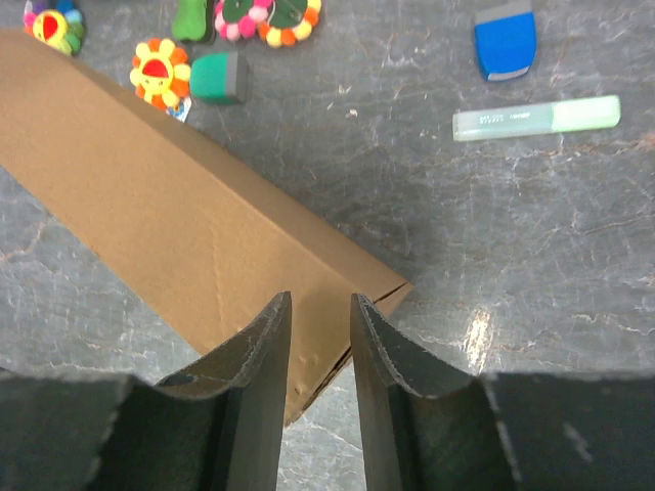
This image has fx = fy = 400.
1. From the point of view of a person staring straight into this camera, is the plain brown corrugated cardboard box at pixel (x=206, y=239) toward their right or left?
Right
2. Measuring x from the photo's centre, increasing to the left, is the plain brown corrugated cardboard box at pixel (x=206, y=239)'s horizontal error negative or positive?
Positive
